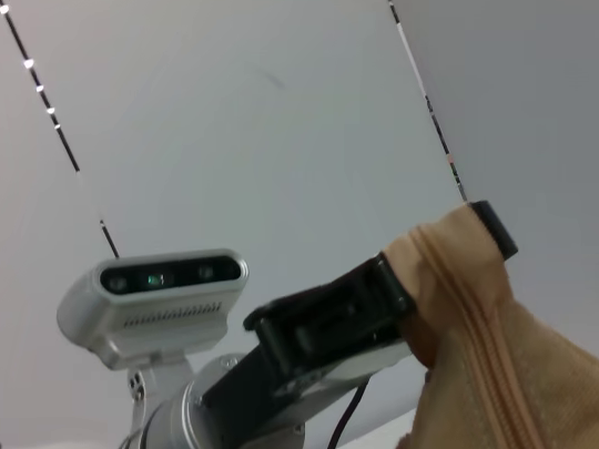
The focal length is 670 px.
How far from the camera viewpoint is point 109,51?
718mm

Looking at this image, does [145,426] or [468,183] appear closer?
[145,426]

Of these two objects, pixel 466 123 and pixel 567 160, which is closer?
pixel 567 160

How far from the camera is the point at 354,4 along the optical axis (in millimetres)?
759

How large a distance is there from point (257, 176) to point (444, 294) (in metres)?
0.570

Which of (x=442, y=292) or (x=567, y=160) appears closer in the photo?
(x=442, y=292)

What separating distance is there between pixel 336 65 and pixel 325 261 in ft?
0.728

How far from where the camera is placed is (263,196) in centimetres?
75.3

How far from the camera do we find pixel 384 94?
771 millimetres

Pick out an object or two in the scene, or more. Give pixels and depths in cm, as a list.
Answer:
- zipper (486,336): 18.8 cm

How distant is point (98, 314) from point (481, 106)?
19.95 inches

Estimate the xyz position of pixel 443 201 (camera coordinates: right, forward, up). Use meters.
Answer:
(0.170, 0.789, 0.028)

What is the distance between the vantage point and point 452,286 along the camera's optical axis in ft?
0.625

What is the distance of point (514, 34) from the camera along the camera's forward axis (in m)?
0.630

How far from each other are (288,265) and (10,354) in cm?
30.4

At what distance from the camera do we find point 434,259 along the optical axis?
0.629ft

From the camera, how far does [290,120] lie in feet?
2.472

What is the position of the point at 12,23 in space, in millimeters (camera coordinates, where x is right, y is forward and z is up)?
(-290, 702, 204)
